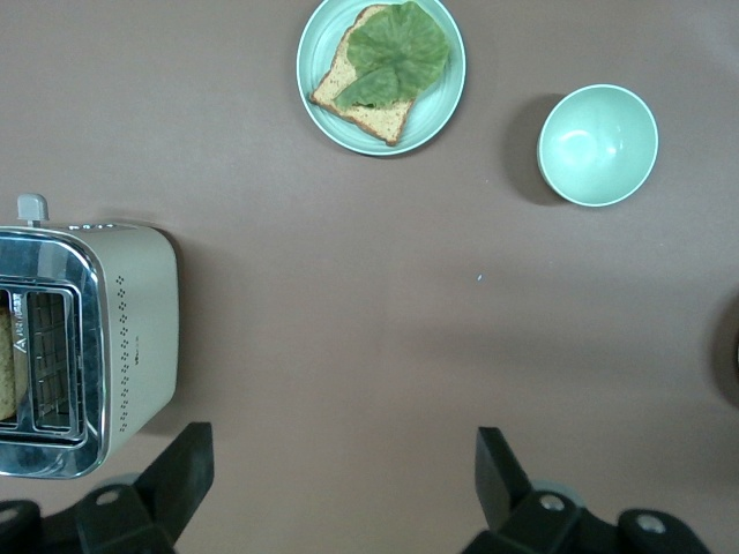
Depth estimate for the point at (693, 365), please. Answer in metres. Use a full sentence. The point at (693, 365) is at a depth of 0.595 m.
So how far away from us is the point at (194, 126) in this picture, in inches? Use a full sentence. The depth of the point at (194, 126) is 22.0 in.
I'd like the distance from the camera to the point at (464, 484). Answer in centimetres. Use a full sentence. The camera is separated from the point at (464, 484) by 62.5 cm.
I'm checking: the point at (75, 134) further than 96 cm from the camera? No
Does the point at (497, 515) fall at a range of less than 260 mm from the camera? Yes
